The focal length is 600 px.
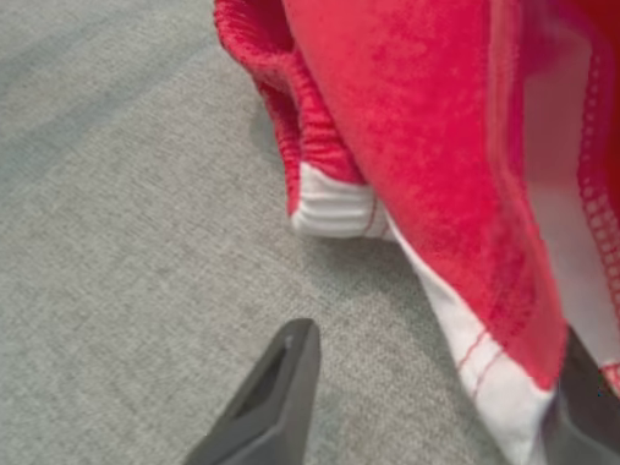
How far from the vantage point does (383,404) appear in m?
0.10

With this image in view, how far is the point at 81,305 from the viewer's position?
13.2cm

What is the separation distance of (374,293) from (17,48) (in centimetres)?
17.4

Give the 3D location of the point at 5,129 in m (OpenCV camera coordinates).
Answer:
(-0.086, -0.029, 0.189)

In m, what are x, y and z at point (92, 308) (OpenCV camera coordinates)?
(-0.044, 0.016, 0.130)

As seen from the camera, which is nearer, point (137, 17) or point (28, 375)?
point (28, 375)

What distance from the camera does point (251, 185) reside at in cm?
14.1

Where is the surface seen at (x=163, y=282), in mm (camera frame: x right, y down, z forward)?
(-30, 11, 130)

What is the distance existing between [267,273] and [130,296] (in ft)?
0.10

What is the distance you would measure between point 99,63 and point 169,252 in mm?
94

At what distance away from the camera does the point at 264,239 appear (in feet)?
0.42

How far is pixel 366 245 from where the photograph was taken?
0.12 metres

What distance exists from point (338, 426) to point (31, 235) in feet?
0.31

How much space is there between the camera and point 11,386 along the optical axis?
0.406 ft

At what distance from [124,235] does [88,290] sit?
15mm

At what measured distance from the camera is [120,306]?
129 mm

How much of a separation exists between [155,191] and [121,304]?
3.2cm

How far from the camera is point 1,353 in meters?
0.13

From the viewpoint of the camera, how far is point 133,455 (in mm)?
105

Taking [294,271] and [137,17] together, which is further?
[137,17]

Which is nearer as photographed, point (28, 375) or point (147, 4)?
point (28, 375)
